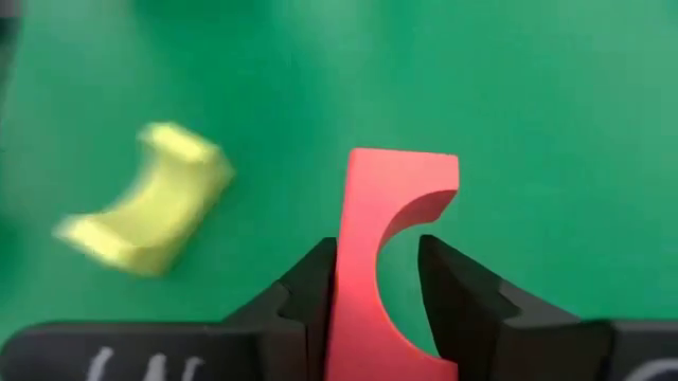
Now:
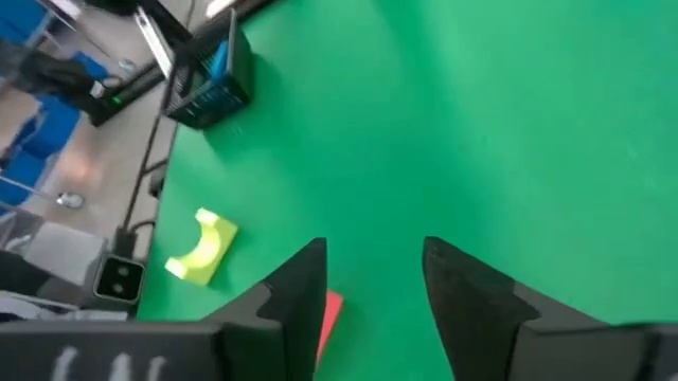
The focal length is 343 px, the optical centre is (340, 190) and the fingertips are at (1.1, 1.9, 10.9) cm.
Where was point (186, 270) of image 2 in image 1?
[130, 248]
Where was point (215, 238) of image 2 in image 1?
[184, 185]
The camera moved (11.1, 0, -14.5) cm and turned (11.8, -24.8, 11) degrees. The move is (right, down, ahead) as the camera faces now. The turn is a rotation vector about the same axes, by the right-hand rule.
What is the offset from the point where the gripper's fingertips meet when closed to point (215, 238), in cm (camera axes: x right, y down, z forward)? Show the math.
Same point in image 1: (184, 185)
Lens distortion: small
Corrected for the turn = (184, 185) rotated by (-11.8, 24.8, -11) degrees = (348, 269)
Shift in x = 348 - 215 = 133 px
Pixels from centre = 348 - 340 = 8 px
Depth = (focal length × move right - pixels from centre × move ahead) / shift = (343 × 11.1 - 8 × (-14.5)) / 133 = (3807.3 - (-116)) / 133 = 3923.3 / 133 = 29.5 cm
Right of the camera = (x - centre x) × depth / focal length = (215 - 340) × 29.5 / 343 = -10.8 cm
Down from the camera = (y - centre y) × depth / focal length = (238 - 190) × 29.5 / 343 = 4.1 cm
Offset = (right, down, depth) - fingertips = (-10.8, 4.1, 29.5) - (1.1, 1.9, 10.9) = (-11.9, 2.2, 18.6) cm
Between the fingers? no
